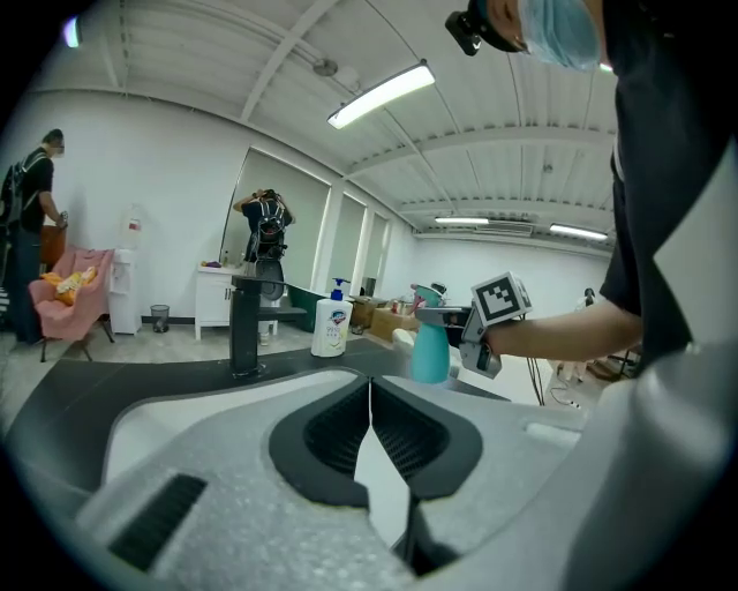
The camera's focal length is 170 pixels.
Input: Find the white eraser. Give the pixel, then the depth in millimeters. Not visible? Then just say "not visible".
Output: not visible
Input: Give a pixel on the faucet, and its distance along the optical axis in millimeters. Not visible? Then just say "not visible".
Output: (245, 329), 265 mm
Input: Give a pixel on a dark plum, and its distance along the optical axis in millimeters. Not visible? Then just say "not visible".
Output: not visible
Input: Could you estimate how far point (303, 299) is from the camera? Roughly is fine. Tell me briefly.
Output: It's about 2439 mm away.
Input: Locate a spray bottle with one point. Not visible? Then just say "not visible".
Output: (429, 348)
Input: Checking: how far is point (369, 443) from the soap bottle @ (331, 327)? Roughly is fine. Tell me briefly. Not visible? Then just say "not visible".
Output: I get 261 mm.
Input: What distance separates point (473, 170) from the camera? Roughly is fine. Tell me briefly.
Output: 2160 mm or so.
